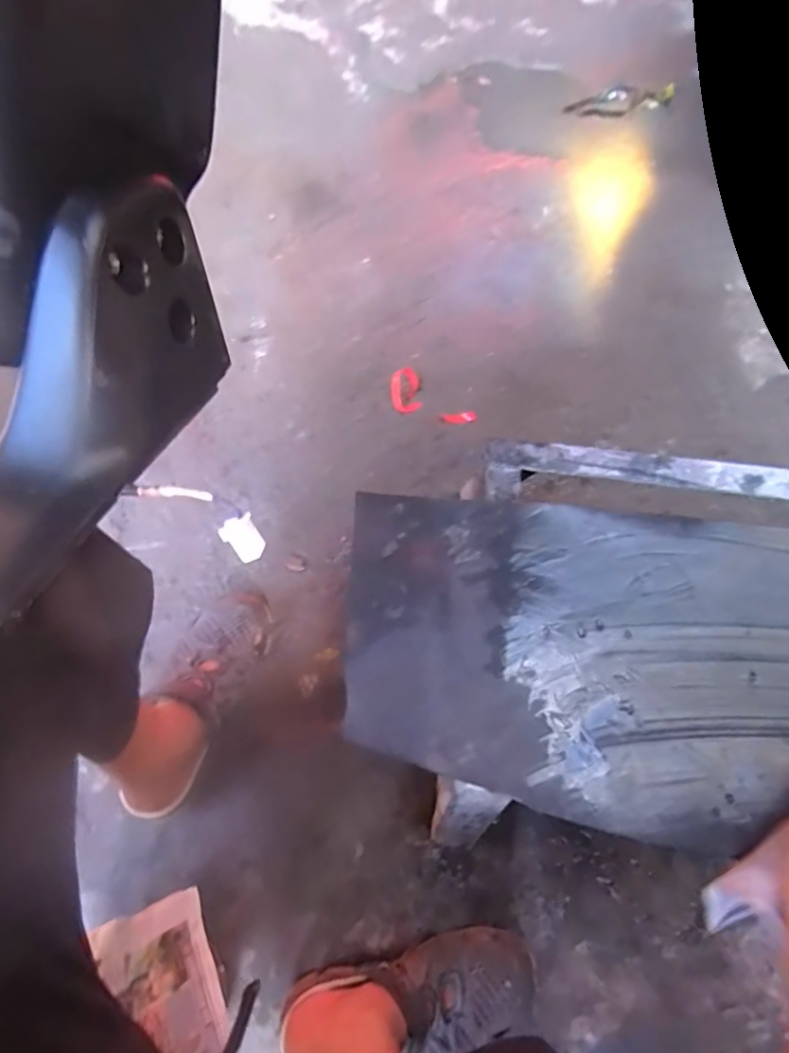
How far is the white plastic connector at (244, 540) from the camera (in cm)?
29.3
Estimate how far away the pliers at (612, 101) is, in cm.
110.0
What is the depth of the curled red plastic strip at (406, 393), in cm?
86.3
